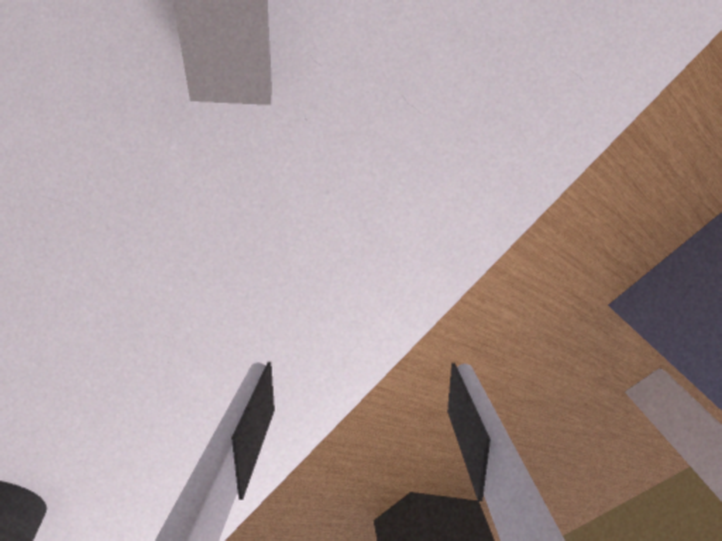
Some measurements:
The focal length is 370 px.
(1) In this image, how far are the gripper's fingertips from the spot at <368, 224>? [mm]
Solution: roughly 93 millimetres
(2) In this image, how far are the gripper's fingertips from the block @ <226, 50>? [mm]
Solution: roughly 104 millimetres
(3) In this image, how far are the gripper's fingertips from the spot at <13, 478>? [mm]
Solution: roughly 290 millimetres
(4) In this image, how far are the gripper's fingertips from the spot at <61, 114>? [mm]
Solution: roughly 140 millimetres
